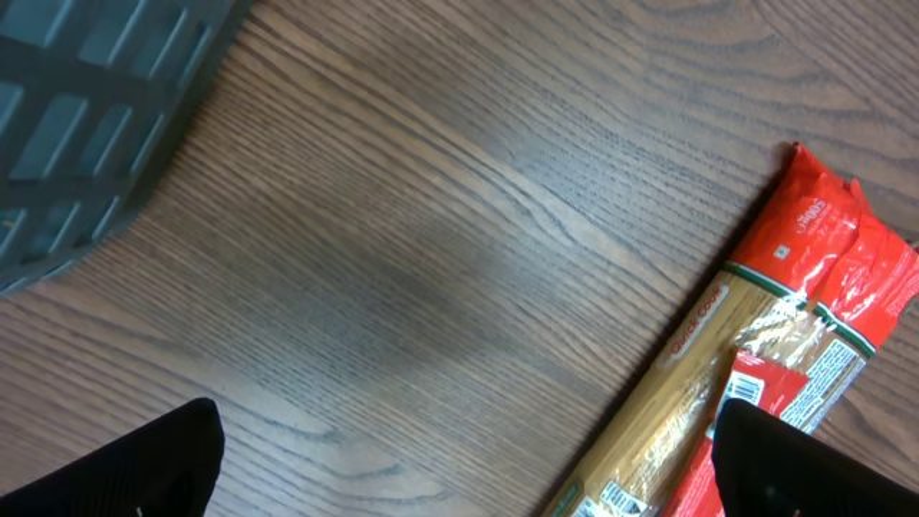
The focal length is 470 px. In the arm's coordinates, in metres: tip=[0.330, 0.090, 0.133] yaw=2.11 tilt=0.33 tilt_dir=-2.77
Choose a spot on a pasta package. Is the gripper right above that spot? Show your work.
Pasta package: pixel (806, 299)
Spot straight below the gripper: (443, 288)
Error right in the image ≈ 0.162 m
Error up in the image ≈ 0.002 m
Image right, in the arm's axes = (cos(yaw), sin(yaw)) = (cos(2.11), sin(2.11)) = (-0.513, 0.858)
Image up, in the arm's axes = (-sin(yaw), cos(yaw)) = (-0.858, -0.513)
Move = error right * image right + error up * image up = 0.162 * (-0.513, 0.858) + 0.002 * (-0.858, -0.513) = (-0.085, 0.138) m
Target = tip + move = (0.330, 0.090) + (-0.085, 0.138) = (0.245, 0.228) m
Length of the move = sqrt((-0.085)^2 + 0.138^2) = 0.162 m
Lined up (within 0.02 m)? 0.162 >= 0.02, so no
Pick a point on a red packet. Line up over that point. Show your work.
Red packet: pixel (767, 385)
Spot straight below the gripper: (443, 288)
Error right in the image ≈ 0.143 m
Error up in the image ≈ -0.035 m
Image right, in the arm's axes = (cos(yaw), sin(yaw)) = (cos(2.11), sin(2.11)) = (-0.513, 0.858)
Image up, in the arm's axes = (-sin(yaw), cos(yaw)) = (-0.858, -0.513)
Move = error right * image right + error up * image up = 0.143 * (-0.513, 0.858) + (-0.035) * (-0.858, -0.513) = (-0.043, 0.141) m
Target = tip + move = (0.330, 0.090) + (-0.043, 0.141) = (0.287, 0.231) m
Length of the move = sqrt((-0.043)^2 + 0.141^2) = 0.147 m
Lined up already (within 0.02 m)? 0.147 >= 0.02, so no
